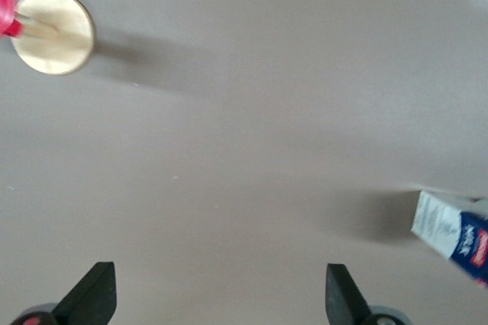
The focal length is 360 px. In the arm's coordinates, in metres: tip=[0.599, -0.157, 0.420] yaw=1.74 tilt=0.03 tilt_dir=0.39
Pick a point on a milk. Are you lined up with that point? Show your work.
Milk: pixel (471, 239)
Spot straight below the gripper: (235, 158)
Gap right in the picture ≈ 0.301 m
Gap up in the picture ≈ -0.089 m
Picture right, in the arm's axes = (cos(yaw), sin(yaw)) = (cos(1.74), sin(1.74)) = (-0.168, 0.986)
Picture up, in the arm's axes = (-sin(yaw), cos(yaw)) = (-0.986, -0.168)
Move = gap right × picture right + gap up × picture up = 0.301 × (-0.168, 0.986) + (-0.089) × (-0.986, -0.168) = (0.037, 0.312) m
Target = tip + move = (0.599, -0.157) + (0.037, 0.312) = (0.636, 0.155) m
Length of the move = √(0.037² + 0.312²) = 0.314 m
Lined up (within 0.02 m)? 0.314 ≥ 0.02, so no
